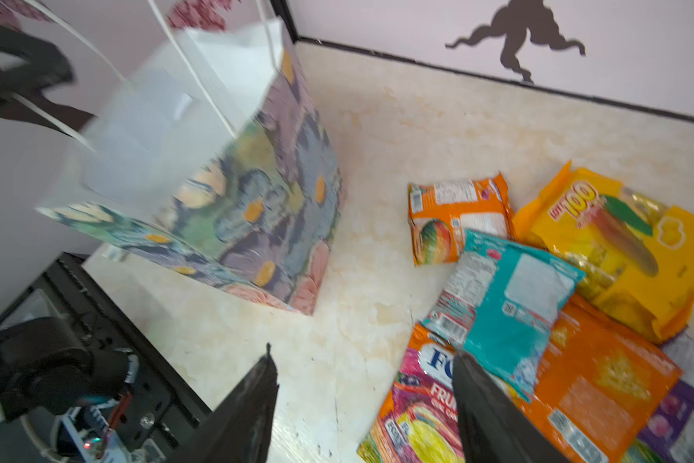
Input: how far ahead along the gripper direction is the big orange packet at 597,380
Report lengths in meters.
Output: 0.108 meters or so.
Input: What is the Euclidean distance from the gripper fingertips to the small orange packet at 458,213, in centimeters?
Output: roughly 32.5 centimeters
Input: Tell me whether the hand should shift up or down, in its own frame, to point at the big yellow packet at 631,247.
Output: To aim directly at the big yellow packet at 631,247, the end effector must shift, in its own frame, down.
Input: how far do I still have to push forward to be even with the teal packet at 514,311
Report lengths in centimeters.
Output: Looks like 16.0 centimeters.
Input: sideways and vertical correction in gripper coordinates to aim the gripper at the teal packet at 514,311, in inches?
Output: The in-plane displacement from the gripper axis to the teal packet at 514,311 amounts to 7.0 inches right and 5.5 inches down.
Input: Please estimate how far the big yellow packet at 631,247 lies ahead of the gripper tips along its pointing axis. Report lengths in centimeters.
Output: Close to 18.5 centimeters.
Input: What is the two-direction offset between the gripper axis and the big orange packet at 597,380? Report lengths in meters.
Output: In the gripper's own frame, pointing the fingers straight at the big orange packet at 597,380 calls for a shift of 0.248 meters right and 0.178 meters down.
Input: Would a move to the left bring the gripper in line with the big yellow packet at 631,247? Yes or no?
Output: No.
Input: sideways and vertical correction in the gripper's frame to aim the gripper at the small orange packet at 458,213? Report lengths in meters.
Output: The gripper should go 0.144 meters right and 0.080 meters down.
